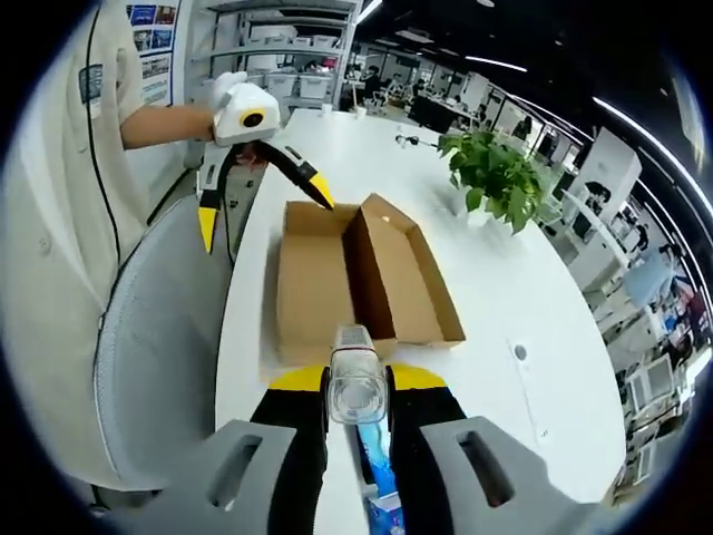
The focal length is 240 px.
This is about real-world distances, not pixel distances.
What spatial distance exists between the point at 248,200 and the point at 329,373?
6.198ft

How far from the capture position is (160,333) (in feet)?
0.810

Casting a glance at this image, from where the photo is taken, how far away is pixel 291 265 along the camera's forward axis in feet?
1.461

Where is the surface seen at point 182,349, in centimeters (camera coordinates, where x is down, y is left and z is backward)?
(13.5, 27.6, -27.6)

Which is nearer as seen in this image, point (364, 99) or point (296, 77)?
point (296, 77)

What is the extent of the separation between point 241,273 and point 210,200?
231mm

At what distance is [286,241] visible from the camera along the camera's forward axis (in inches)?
19.09

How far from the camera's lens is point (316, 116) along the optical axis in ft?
4.054

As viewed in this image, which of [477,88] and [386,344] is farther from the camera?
[477,88]

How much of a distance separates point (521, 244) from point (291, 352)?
0.840 meters

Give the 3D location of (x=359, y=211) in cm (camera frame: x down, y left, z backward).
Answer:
(-10.7, -0.3, -47.2)

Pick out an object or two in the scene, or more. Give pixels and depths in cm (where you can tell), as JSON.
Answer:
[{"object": "grey mesh chair", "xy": [156, 368]}, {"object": "clear plastic bottle", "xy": [354, 390]}, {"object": "white table", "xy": [501, 301], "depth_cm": 50.4}, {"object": "potted plant", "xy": [498, 176], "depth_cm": 51.6}, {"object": "brown shoe box", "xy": [334, 279], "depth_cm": 44.8}]

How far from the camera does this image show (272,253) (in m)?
0.461

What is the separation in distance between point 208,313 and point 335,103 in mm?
2066

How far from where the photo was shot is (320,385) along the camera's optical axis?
9.0 cm

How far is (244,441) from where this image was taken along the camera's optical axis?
1.86 inches

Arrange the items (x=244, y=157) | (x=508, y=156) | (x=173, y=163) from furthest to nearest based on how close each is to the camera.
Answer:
(x=173, y=163) → (x=508, y=156) → (x=244, y=157)

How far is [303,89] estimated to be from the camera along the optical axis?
1731 millimetres
